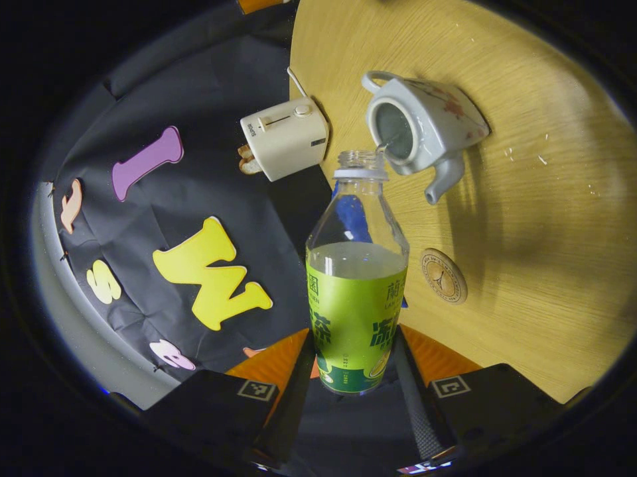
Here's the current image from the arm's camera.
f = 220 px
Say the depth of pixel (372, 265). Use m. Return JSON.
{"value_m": 0.093}
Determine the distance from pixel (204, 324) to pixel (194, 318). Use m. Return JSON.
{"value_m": 0.043}
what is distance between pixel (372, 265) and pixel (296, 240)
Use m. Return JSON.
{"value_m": 0.491}
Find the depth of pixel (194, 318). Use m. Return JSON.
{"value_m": 0.586}
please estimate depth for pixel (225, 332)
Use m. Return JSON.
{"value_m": 0.603}
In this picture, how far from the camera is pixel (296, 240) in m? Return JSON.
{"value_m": 0.576}
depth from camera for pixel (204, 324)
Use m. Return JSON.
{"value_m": 0.590}
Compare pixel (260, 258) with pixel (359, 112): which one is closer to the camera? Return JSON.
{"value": "pixel (359, 112)"}
